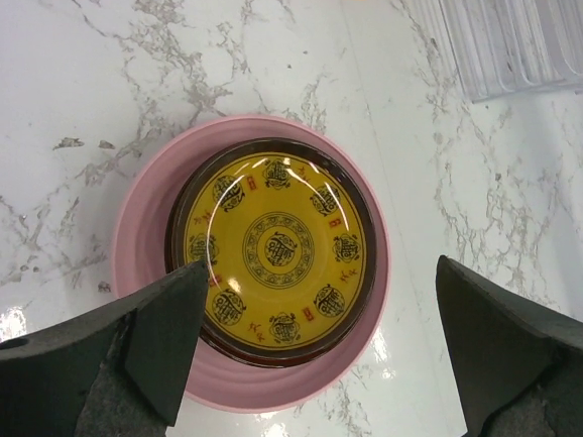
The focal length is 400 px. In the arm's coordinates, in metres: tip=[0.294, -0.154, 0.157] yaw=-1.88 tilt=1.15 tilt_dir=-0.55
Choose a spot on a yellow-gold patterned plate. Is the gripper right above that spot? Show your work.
Yellow-gold patterned plate: at (278, 246)
Where the gripper would land: (230, 283)
Offset right in the image ≈ 0.034 m
Offset up in the image ≈ 0.026 m
Image right, in the arm's axes = (cos(yaw), sin(yaw)) = (cos(-1.88), sin(-1.88)) = (-0.304, -0.953)
Image up, in the arm's axes = (-sin(yaw), cos(yaw)) = (0.953, -0.304)
Move = offset right × image right + offset up × image up = 0.034 × (-0.304, -0.953) + 0.026 × (0.953, -0.304) = (0.014, -0.040) m
Goal = tip + move = (0.294, -0.154) + (0.014, -0.040) = (0.308, -0.194) m
Length of the move = √(0.014² + (-0.040)²) = 0.042 m
Lined up (within 0.02 m)? 0.042 ≥ 0.02, so no
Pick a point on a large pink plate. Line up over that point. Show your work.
Large pink plate: at (136, 246)
Where the gripper would land: (230, 283)
Offset right in the image ≈ -0.058 m
Offset up in the image ≈ 0.019 m
Image right, in the arm's axes = (cos(yaw), sin(yaw)) = (cos(-1.88), sin(-1.88)) = (-0.304, -0.953)
Image up, in the arm's axes = (-sin(yaw), cos(yaw)) = (0.953, -0.304)
Move = offset right × image right + offset up × image up = -0.058 × (-0.304, -0.953) + 0.019 × (0.953, -0.304) = (0.036, 0.049) m
Goal = tip + move = (0.294, -0.154) + (0.036, 0.049) = (0.330, -0.105) m
Length of the move = √(0.036² + 0.049²) = 0.061 m
Lined up before moving (within 0.02 m)? 0.061 ≥ 0.02, so no
